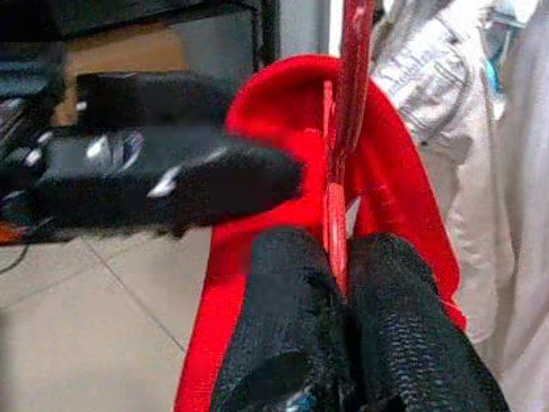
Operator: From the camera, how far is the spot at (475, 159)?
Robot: The depth is 0.607 meters.
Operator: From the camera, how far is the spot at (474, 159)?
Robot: The depth is 0.608 meters.
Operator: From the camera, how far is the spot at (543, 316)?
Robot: The depth is 0.669 meters.
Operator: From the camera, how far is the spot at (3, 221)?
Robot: The depth is 0.151 meters.
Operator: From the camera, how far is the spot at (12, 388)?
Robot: The depth is 1.053 meters.
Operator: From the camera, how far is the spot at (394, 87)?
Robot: The depth is 0.637 meters.
